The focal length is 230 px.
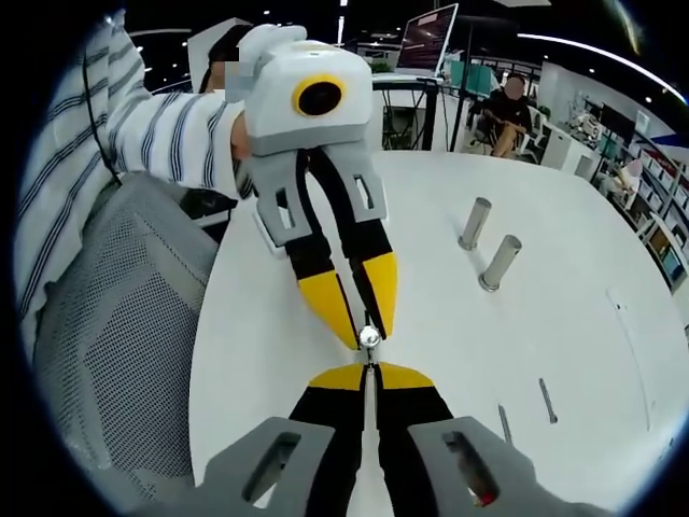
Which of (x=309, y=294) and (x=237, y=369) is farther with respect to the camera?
(x=237, y=369)

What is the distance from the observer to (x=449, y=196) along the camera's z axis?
340 millimetres

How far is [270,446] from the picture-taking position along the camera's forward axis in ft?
0.147

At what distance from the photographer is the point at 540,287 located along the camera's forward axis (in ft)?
0.716

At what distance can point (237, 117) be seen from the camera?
0.447 feet

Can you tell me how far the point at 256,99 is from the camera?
0.084m

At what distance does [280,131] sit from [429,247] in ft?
0.683

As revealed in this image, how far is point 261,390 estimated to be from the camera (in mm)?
155

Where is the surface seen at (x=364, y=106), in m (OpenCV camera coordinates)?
(0.003, -0.090, 0.108)

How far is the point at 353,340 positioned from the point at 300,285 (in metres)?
0.040

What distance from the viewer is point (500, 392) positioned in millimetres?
147

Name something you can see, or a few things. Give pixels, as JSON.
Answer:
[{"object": "thin cotter pin", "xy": [368, 358]}, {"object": "mesh chair", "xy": [118, 324]}, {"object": "monitor", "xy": [429, 39]}]

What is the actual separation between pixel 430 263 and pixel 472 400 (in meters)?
0.150

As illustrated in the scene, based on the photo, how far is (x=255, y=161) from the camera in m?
0.119

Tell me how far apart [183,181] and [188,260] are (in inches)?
4.23

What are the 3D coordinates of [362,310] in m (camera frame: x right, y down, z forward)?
(0.003, 0.043, 0.208)

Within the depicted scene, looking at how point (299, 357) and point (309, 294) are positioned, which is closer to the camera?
point (309, 294)

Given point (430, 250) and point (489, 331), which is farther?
point (430, 250)
